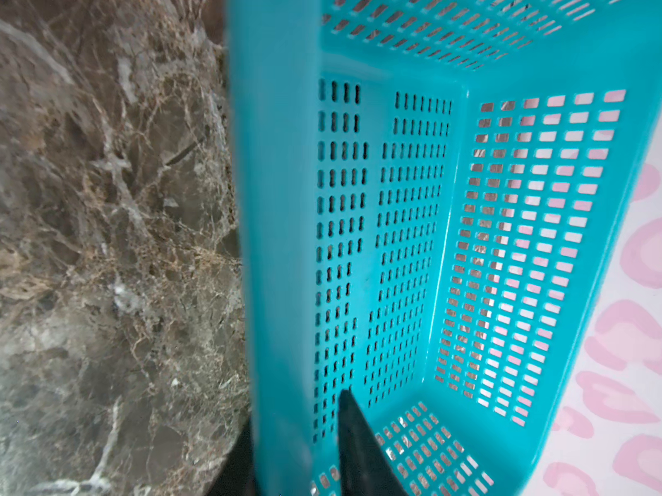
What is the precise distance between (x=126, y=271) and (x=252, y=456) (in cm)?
10.0

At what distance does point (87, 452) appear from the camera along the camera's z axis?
0.428 feet

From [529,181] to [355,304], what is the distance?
14.1 centimetres

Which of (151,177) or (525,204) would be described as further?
(525,204)

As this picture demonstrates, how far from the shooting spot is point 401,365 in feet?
0.797

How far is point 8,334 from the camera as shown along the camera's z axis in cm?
10.2

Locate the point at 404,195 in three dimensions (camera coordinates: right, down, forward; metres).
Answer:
(0.050, -0.034, 0.202)

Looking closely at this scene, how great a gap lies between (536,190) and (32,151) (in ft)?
0.887

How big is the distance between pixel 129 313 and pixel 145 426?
66 millimetres

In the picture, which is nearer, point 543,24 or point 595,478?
point 543,24

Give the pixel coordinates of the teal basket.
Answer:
[274,215]

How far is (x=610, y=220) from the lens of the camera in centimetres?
18.4

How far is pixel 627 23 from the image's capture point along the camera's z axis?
0.160 meters

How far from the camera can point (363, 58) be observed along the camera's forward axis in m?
0.146

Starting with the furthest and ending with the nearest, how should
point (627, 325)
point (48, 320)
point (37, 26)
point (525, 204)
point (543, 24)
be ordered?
point (627, 325) > point (525, 204) > point (543, 24) > point (48, 320) > point (37, 26)

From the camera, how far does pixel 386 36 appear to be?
0.134 meters

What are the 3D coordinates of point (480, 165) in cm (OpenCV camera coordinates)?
(10.9, -5.7, 21.9)

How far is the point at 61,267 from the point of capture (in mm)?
107
